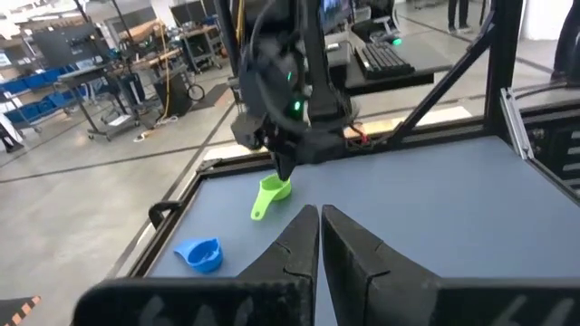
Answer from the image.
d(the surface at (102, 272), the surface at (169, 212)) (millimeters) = 1671
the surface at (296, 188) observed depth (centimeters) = 65.9
